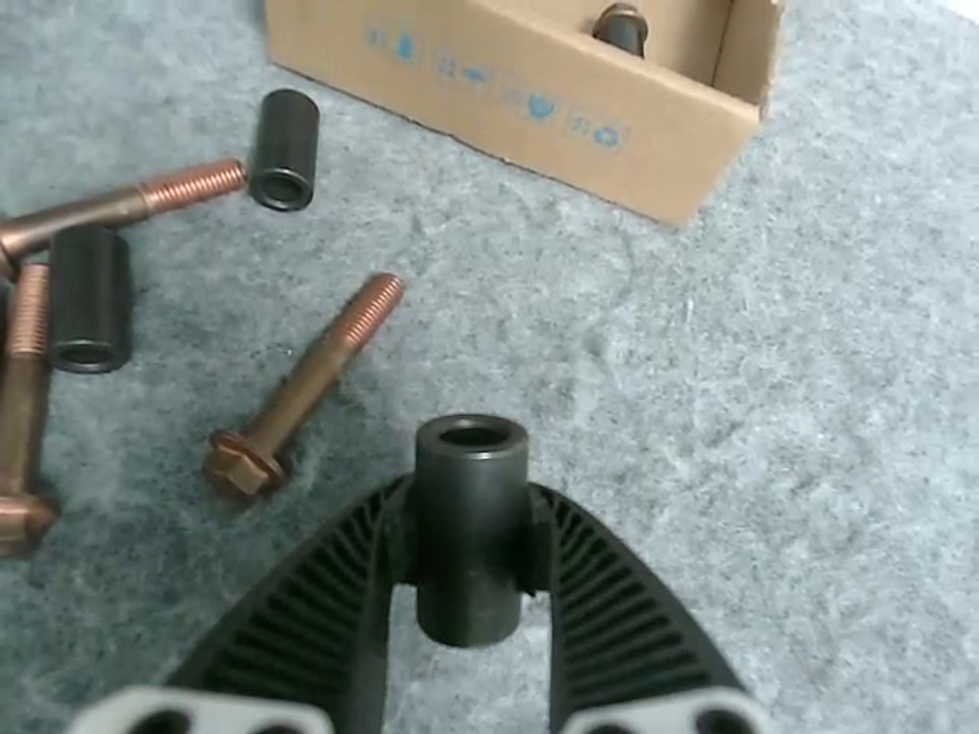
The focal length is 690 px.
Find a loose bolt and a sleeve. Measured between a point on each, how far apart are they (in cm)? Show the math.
Loose bolt: pixel (308, 384), depth ≈ 17.4 cm
Sleeve: pixel (471, 535), depth ≈ 11.7 cm
Offset across the image ≈ 5.1 cm
Depth offset = 17.4 − 11.7 = 5.7 cm
Distance = √(offset across the image² + depth offset²) = √(5.1² + 5.7²) = 7.6 cm
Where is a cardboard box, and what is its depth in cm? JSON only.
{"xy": [520, 100], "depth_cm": 21.0}
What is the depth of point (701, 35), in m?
0.289
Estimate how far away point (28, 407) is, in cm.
15.8
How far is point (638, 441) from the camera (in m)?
0.197
